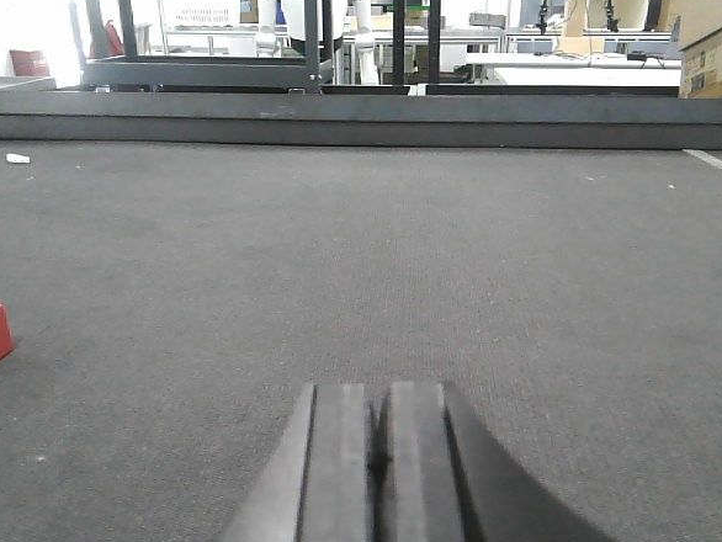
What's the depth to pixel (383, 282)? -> 526mm
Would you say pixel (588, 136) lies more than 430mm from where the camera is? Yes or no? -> yes
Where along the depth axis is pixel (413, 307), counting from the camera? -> 482mm
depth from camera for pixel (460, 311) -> 474mm
